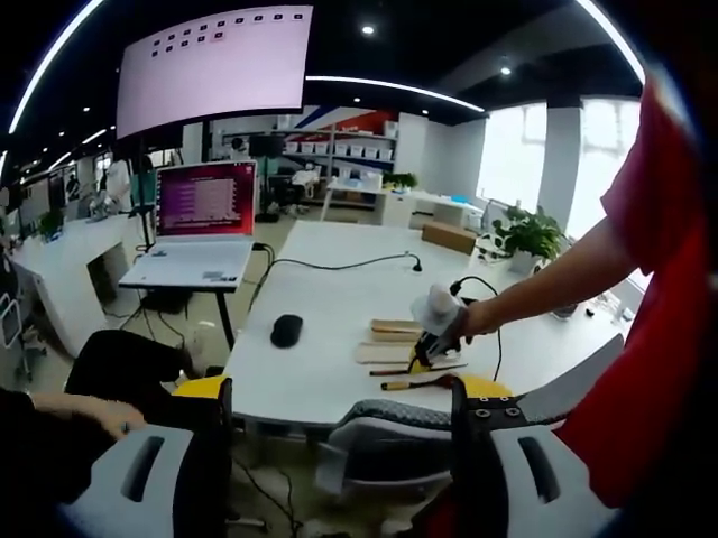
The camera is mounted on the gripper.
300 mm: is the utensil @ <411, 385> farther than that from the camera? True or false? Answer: true
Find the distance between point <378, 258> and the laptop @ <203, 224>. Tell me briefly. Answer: The distance is about 659 mm.
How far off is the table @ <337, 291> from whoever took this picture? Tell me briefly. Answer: 693 mm.
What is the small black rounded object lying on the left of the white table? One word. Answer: Mouse
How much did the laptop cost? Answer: I can't tell the laptop's price from a photo.
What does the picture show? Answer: A wide-angle view of an office-like room where a person in red reaches over a white table with some wooden items on it, with a laptop and a large screen to the left.
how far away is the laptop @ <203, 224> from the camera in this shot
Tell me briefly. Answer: 613 mm from the camera.
